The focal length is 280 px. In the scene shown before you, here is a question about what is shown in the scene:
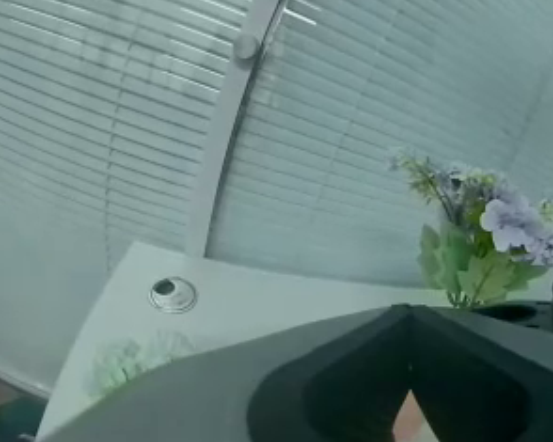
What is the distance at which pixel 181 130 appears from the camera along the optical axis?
1.403 feet

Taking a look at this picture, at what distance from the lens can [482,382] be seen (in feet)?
0.194

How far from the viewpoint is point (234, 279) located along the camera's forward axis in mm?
494

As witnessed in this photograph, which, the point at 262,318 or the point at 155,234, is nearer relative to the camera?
the point at 262,318

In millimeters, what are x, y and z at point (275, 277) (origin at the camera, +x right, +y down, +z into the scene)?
(-4, 97, 521)

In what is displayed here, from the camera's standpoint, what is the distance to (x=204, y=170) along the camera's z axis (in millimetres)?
439

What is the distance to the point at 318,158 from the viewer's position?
44.5 cm

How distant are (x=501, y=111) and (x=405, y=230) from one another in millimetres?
298

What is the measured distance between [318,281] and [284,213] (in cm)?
14.5

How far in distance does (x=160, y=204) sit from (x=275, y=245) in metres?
0.199

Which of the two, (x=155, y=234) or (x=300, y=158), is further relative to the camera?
(x=155, y=234)

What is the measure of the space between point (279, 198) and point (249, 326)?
0.652 feet

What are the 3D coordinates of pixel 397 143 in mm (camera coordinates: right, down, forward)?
(191, -125, 422)

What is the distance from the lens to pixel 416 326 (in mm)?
93

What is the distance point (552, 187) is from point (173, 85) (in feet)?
2.581

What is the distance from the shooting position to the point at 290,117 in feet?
1.361

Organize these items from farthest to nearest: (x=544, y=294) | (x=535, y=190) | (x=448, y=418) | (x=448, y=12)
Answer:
(x=544, y=294)
(x=535, y=190)
(x=448, y=12)
(x=448, y=418)

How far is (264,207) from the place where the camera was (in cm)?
49.2

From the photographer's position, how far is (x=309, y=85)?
38.8cm

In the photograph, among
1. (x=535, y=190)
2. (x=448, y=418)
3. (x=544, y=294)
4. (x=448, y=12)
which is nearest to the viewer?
(x=448, y=418)

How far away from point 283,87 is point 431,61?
23.5cm

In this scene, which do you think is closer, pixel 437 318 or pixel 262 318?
pixel 437 318

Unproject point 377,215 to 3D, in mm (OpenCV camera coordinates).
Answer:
(176, -7, 492)
